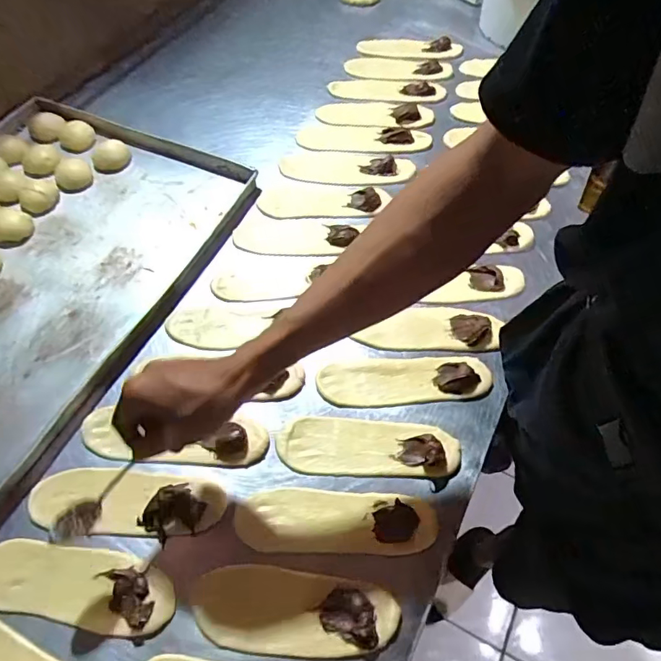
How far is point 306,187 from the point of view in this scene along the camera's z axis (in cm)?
77.9

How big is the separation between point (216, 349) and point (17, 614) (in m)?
0.33

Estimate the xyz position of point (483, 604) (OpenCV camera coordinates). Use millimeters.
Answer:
(372, 667, 1202)

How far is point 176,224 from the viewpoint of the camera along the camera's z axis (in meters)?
0.74

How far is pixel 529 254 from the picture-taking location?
718mm

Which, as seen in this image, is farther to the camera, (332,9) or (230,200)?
(332,9)

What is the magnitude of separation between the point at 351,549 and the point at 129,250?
1.655 feet

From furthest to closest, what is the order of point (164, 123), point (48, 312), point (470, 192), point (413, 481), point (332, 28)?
point (332, 28) → point (164, 123) → point (48, 312) → point (413, 481) → point (470, 192)

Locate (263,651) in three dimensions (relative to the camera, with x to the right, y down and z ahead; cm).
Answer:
(-6.2, 29.8, 45.8)

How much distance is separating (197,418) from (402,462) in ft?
0.81

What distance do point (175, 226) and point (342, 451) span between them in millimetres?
421

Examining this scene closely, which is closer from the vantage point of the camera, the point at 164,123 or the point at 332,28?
the point at 164,123

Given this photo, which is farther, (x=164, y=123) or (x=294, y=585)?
(x=164, y=123)

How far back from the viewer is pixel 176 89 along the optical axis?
2.983 ft

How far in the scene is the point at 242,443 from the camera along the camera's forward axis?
54.5 cm

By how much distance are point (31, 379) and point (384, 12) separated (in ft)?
3.25

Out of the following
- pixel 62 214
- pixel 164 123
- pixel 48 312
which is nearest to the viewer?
pixel 48 312

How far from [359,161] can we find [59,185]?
470 millimetres

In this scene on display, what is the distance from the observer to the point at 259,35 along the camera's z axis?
0.96 meters

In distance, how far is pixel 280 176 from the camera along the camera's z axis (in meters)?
0.78

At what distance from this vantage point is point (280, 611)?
0.47 meters

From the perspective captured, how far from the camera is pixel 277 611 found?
474 millimetres

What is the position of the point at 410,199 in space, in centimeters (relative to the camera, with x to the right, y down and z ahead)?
(6.2, -10.2, 38.3)
